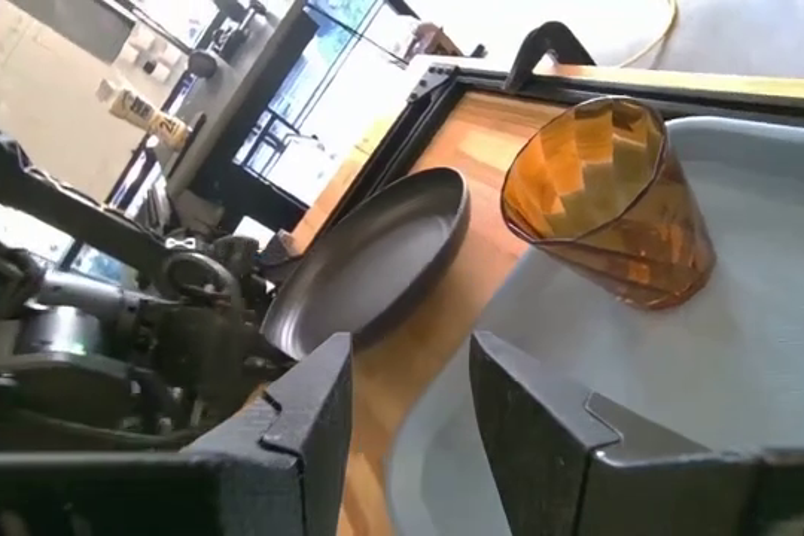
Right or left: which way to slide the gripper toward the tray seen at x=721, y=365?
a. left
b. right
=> b
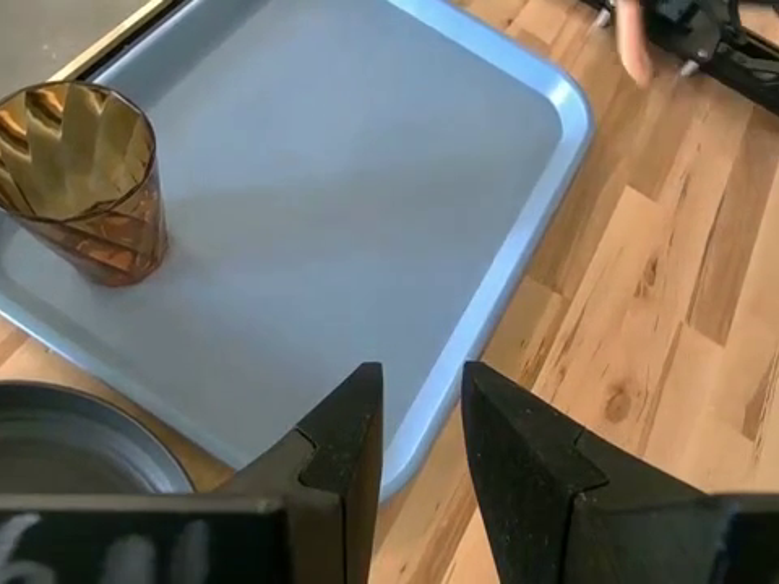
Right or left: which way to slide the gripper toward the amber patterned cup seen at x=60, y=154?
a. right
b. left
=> b
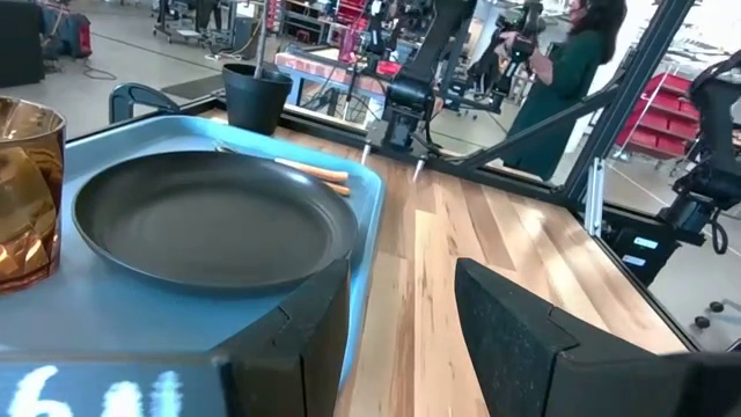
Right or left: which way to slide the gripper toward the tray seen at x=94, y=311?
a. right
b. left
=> b
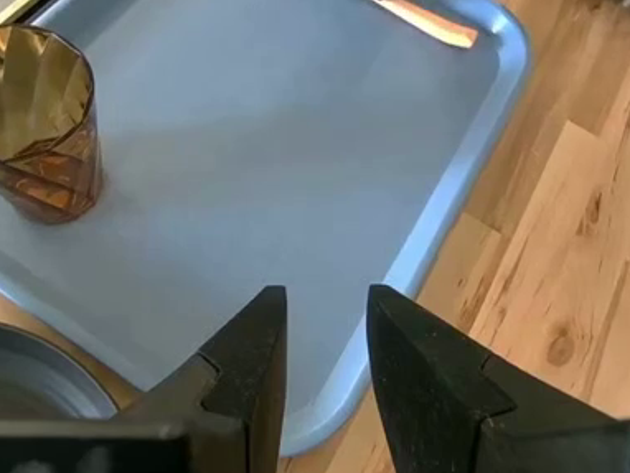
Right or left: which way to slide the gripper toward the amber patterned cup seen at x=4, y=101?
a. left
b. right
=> a
